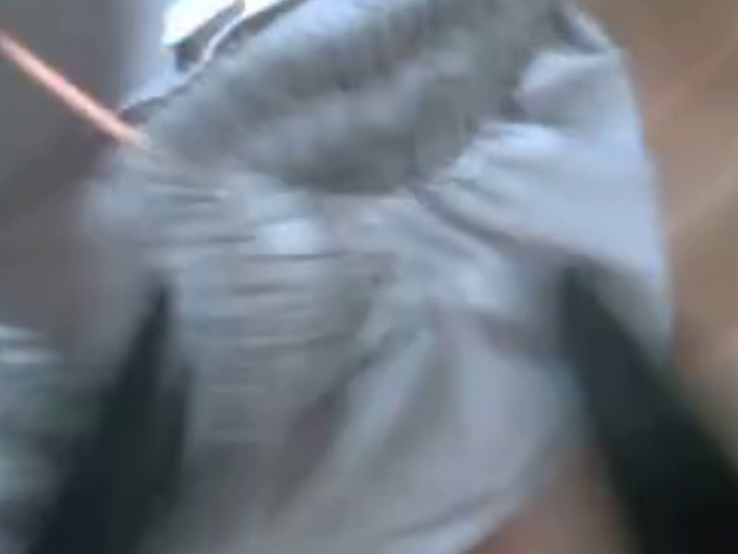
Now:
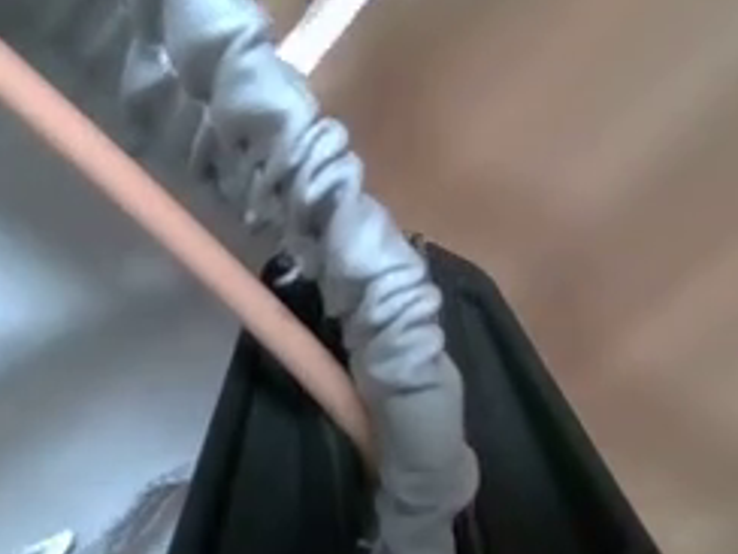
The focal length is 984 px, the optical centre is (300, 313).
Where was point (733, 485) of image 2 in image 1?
out of view
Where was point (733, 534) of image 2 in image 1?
out of view
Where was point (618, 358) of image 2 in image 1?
out of view
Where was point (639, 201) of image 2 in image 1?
out of view
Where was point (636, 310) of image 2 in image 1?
out of view
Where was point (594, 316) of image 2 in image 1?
out of view
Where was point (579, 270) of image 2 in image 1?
out of view
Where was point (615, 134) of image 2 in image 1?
out of view
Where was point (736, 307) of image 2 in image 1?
out of view
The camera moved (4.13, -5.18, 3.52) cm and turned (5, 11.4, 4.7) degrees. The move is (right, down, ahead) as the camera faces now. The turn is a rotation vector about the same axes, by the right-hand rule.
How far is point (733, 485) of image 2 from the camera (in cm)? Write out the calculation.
In image 1: out of view, so can't triangulate
Estimated depth: about 51.1 cm
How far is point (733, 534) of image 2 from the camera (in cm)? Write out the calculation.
In image 1: out of view, so can't triangulate
Estimated depth: about 52.2 cm
